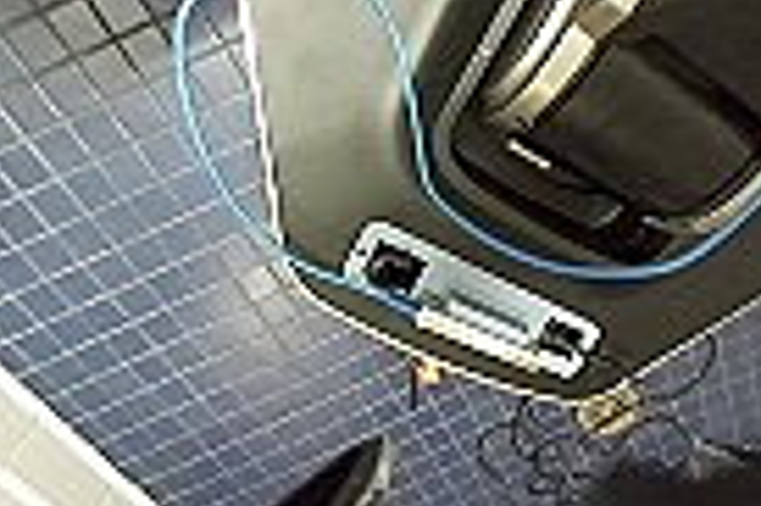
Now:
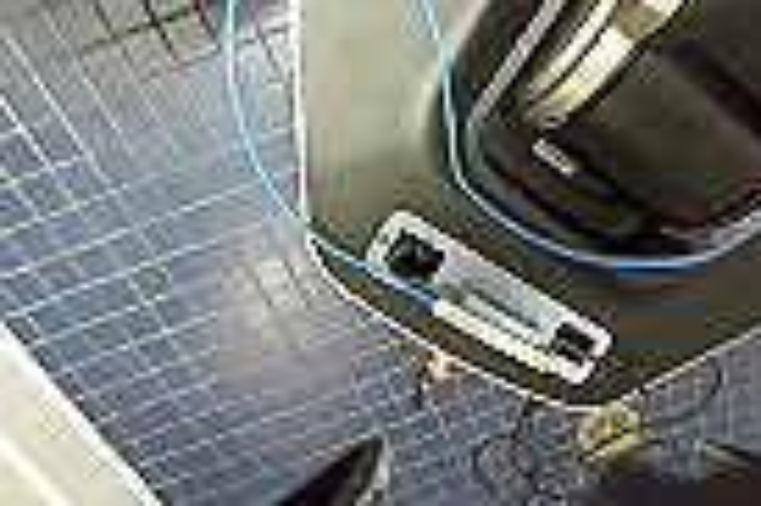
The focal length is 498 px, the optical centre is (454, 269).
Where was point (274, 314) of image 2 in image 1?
[264, 323]
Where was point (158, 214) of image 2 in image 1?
[137, 233]
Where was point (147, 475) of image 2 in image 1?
[152, 491]
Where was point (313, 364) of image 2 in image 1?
[307, 369]
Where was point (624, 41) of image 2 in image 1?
[586, 39]
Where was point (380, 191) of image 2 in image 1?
[353, 206]
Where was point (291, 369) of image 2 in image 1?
[287, 376]
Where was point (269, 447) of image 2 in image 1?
[272, 453]
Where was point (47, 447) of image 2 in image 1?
[48, 474]
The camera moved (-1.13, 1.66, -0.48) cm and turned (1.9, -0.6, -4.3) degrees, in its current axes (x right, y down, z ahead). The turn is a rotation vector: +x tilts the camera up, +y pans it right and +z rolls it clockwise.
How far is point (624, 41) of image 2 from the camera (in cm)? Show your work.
In image 1: (586, 39)
Lens distortion: small
Without the rotation = (586, 39) rotated by (-1.9, 0.6, 4.3) degrees = (606, 69)
Parallax in y = 69 - 41 = 28 px
Pixels from centre = 69 - 269 = -200 px
Depth = (focal length * move down - pixels from centre * move ahead) / parallax = (498 * 1.66 - (-200) * (-0.48)) / 28 = (826.68 - 96) / 28 = 730.68 / 28 = 26.1 cm
